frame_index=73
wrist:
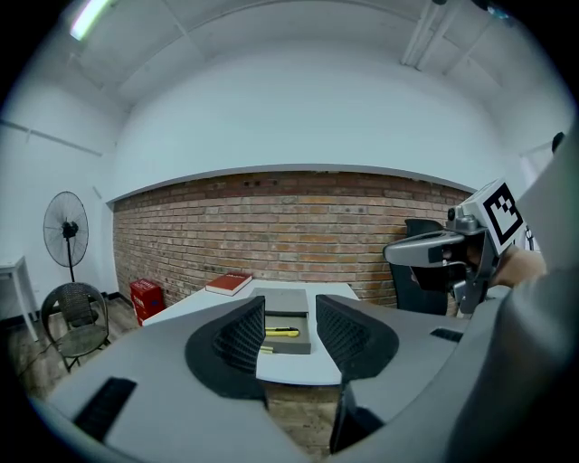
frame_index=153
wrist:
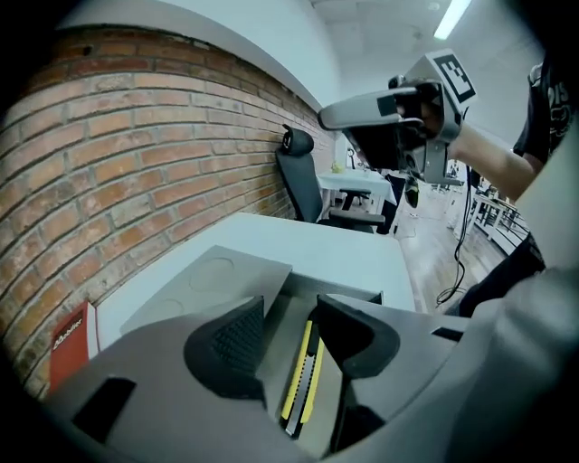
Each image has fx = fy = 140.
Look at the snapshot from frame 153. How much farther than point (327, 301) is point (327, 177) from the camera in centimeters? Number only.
127
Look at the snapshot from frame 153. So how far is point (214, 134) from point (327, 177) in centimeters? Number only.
118
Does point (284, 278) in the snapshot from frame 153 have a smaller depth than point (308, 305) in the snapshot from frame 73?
Yes
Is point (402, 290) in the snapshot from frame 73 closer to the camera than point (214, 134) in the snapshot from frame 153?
No
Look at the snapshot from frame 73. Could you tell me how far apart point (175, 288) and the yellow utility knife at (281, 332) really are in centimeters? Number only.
113
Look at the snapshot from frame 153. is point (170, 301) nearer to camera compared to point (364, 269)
Yes
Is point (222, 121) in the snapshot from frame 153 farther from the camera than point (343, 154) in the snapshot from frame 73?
No
